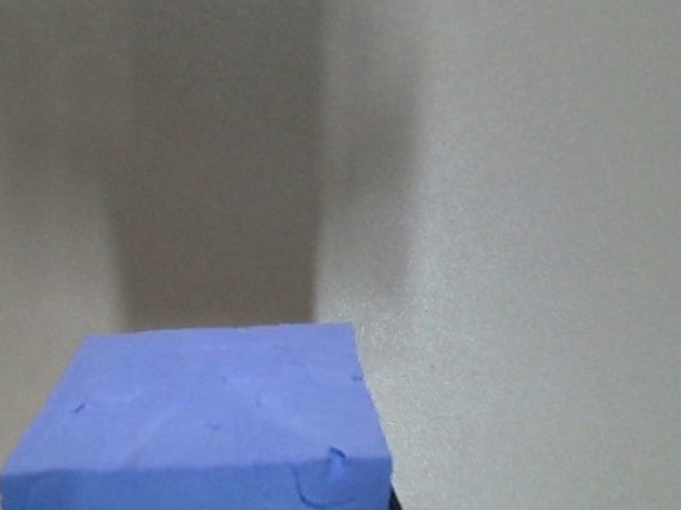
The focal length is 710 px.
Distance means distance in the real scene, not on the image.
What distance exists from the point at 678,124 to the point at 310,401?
0.17m

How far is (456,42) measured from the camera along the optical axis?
0.23 metres

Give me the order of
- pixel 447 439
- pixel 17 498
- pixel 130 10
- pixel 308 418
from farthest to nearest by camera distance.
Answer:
pixel 447 439
pixel 130 10
pixel 308 418
pixel 17 498

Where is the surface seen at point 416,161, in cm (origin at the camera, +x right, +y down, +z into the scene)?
(2.4, -3.1, 23.3)

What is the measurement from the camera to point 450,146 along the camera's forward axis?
0.763ft

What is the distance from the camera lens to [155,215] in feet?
0.76

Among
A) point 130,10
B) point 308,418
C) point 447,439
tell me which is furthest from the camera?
point 447,439

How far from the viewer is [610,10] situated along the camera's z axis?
22.8 centimetres

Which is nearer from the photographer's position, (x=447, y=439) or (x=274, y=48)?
(x=274, y=48)

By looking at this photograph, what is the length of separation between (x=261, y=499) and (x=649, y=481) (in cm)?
19.0

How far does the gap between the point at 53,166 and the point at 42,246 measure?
28mm

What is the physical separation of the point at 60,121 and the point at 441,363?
0.15 m

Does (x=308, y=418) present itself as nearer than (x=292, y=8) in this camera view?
Yes

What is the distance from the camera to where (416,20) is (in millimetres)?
225

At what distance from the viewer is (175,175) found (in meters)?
0.23

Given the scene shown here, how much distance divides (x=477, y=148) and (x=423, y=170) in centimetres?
1.9

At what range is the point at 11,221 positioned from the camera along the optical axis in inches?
9.02

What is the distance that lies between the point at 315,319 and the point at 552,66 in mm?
112

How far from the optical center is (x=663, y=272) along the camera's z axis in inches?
9.58

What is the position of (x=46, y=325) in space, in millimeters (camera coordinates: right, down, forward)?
(-102, 24, 236)

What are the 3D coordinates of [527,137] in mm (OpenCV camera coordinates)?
(60, -38, 233)

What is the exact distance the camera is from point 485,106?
231 millimetres

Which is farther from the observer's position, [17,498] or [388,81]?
[388,81]
